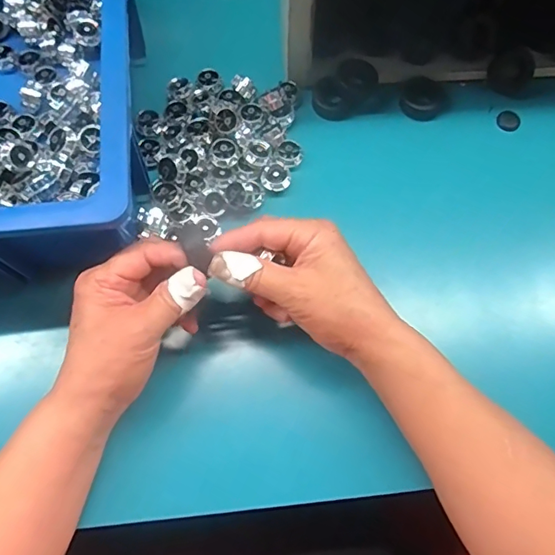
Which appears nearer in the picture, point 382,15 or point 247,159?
point 247,159

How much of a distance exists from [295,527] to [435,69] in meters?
0.48

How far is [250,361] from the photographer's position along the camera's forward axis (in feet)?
1.25

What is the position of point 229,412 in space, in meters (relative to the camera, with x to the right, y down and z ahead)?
(-0.037, 0.102, 0.369)

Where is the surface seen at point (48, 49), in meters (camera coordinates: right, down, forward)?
(-0.209, -0.208, 0.444)

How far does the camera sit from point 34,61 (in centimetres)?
44.3

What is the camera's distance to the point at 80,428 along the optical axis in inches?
11.75

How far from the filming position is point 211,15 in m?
0.54

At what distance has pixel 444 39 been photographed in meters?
0.47

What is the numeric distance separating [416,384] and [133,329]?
17.6 centimetres

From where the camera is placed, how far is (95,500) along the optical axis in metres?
0.33

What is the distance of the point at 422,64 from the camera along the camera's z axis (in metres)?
0.47

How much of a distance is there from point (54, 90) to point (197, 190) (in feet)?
0.51

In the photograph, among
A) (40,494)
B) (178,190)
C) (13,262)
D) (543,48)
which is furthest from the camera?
(543,48)

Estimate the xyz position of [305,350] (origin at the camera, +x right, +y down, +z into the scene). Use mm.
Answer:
(22, 57, 381)

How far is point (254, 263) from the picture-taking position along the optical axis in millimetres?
310

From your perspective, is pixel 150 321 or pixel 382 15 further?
pixel 382 15

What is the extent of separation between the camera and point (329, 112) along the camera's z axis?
0.46 meters

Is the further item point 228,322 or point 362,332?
point 228,322

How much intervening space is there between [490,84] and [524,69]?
0.107 ft

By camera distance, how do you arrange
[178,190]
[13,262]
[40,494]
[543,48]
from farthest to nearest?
[543,48] > [178,190] > [13,262] > [40,494]

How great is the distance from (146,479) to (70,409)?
3.43 inches

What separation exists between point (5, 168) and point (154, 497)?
10.88 inches
